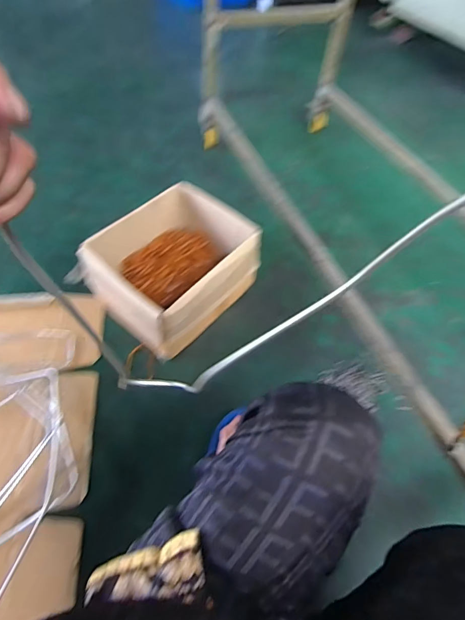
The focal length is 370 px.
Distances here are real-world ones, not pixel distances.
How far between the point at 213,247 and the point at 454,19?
191.6cm

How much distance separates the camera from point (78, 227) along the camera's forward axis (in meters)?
1.084

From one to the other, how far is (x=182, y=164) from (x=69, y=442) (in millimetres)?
972

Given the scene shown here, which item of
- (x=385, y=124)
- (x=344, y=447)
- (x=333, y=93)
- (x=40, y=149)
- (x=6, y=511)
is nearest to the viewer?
(x=344, y=447)

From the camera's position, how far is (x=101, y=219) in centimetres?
112.3

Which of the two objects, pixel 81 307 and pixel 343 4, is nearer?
pixel 81 307

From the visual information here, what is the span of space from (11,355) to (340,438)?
2.458ft

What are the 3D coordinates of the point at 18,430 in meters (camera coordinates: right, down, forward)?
(-0.426, 0.233, 0.762)

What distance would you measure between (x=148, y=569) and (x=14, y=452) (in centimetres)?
48.6

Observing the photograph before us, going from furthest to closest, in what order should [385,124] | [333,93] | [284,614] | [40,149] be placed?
[385,124], [333,93], [40,149], [284,614]

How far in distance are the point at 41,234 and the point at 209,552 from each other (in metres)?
0.919

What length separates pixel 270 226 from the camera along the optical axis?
1.136 meters

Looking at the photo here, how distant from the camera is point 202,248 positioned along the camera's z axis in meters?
0.924

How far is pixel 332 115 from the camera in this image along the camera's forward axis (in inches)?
54.95

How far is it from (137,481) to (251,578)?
1.374ft

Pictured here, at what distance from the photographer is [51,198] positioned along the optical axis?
1.059 meters

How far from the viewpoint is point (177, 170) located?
1.266 metres

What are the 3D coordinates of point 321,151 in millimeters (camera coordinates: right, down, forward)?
(345, -626, 1398)

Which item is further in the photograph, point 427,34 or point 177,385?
point 427,34

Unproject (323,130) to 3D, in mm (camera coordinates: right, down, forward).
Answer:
(363, -728, 1428)

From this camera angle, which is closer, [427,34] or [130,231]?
[130,231]

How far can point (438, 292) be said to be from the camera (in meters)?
0.962

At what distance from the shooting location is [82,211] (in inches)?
42.88
